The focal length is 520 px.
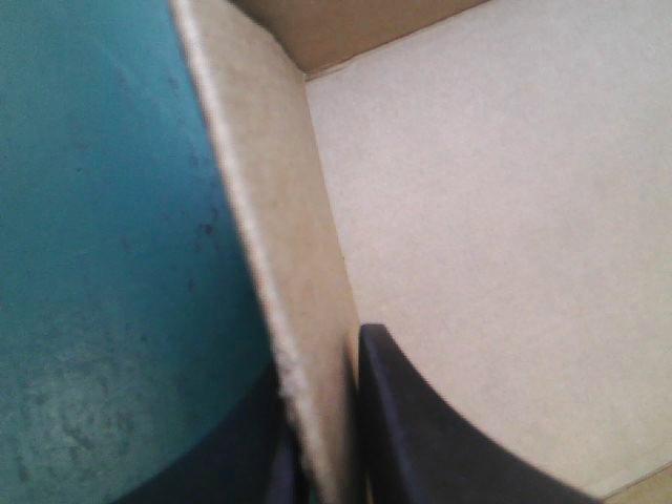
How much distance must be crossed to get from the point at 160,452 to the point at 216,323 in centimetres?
4.8

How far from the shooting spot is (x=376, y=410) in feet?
0.286

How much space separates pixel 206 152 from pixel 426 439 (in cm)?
13.8

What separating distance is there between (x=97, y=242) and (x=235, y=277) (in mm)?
49

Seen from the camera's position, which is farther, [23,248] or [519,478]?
[23,248]

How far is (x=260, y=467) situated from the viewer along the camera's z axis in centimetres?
6.6

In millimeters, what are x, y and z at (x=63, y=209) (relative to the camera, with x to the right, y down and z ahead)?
(-93, -6, 181)

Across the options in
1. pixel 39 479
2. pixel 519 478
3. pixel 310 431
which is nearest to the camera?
pixel 519 478

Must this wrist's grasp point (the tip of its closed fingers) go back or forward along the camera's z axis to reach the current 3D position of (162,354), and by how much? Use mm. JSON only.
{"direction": "forward", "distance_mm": 62}

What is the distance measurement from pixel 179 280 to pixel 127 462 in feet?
0.211

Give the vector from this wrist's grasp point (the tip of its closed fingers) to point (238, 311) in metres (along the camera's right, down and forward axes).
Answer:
(-0.035, -0.001, 0.064)

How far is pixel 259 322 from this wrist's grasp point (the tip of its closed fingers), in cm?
7.0

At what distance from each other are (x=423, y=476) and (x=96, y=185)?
157 mm

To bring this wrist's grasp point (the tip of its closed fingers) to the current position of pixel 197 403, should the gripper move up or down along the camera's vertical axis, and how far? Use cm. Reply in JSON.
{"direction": "down", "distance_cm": 3.1}

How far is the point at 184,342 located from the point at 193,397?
19 mm

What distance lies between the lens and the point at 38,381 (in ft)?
0.588

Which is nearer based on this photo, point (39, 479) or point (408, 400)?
point (408, 400)

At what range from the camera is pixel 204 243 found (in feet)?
0.602

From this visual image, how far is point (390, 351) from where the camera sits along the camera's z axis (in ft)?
0.330

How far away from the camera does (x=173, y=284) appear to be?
0.599 ft

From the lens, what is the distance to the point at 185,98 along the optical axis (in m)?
0.184

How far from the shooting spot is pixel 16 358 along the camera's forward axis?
17.9 cm

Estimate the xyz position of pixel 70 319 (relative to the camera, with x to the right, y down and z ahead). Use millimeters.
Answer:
(-90, 32, 180)

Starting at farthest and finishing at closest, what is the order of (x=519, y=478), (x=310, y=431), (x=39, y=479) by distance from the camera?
(x=39, y=479)
(x=310, y=431)
(x=519, y=478)

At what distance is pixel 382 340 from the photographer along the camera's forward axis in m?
0.105

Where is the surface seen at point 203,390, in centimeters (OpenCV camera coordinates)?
(-4.5, 5.7, 18.3)

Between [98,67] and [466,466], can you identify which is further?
[98,67]
